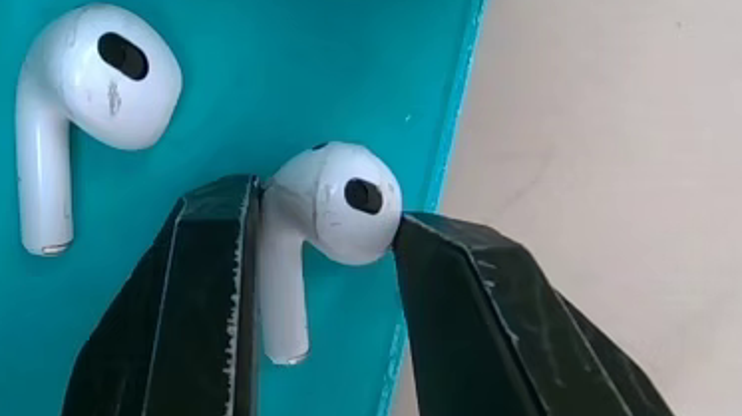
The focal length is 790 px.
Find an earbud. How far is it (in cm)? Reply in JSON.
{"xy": [102, 72], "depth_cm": 9.2}
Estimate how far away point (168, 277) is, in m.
0.07
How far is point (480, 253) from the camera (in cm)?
7.7
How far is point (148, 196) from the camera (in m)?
0.11
